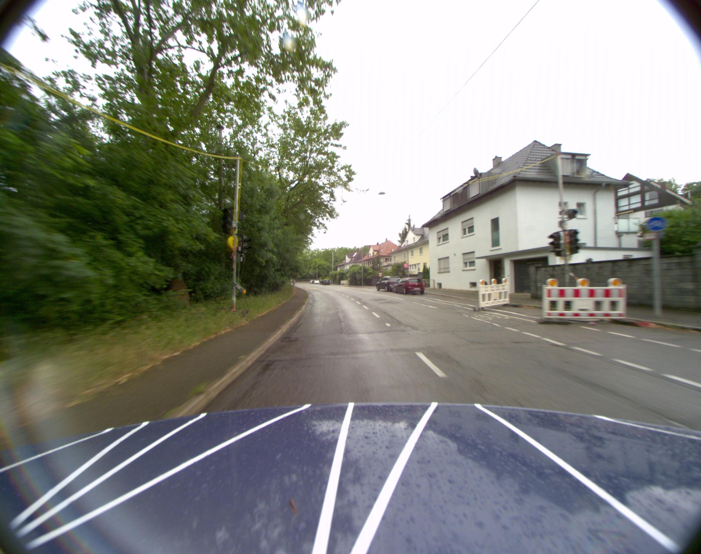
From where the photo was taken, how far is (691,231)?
42.5 feet

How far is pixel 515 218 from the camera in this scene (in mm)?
16724

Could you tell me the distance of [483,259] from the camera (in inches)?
780

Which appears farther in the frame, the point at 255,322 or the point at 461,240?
the point at 461,240

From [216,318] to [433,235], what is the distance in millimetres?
24769

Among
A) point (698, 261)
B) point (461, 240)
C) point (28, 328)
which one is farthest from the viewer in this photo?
point (461, 240)

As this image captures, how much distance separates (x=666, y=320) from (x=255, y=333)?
1181 cm

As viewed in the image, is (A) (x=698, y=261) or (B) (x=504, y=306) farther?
(B) (x=504, y=306)

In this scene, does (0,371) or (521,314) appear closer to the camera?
(0,371)

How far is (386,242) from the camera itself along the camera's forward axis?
7121 centimetres

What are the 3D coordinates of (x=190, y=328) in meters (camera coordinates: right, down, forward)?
(-4.42, 1.34, 6.74)

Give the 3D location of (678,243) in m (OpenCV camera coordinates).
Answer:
(17.60, -1.97, 13.25)

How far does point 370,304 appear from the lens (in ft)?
50.8

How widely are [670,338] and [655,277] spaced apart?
3.65m

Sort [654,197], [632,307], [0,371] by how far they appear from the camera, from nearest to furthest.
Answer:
[0,371] < [632,307] < [654,197]

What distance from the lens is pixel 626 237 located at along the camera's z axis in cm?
1792

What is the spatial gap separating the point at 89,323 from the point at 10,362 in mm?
1534

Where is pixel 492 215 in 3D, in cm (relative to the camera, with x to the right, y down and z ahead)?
(1072, -491, 1879)

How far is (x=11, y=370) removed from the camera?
3.37m

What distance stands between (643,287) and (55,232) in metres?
15.6

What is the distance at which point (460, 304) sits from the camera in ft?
45.5

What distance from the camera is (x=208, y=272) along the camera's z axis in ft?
31.9

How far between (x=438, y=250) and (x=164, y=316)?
25045mm
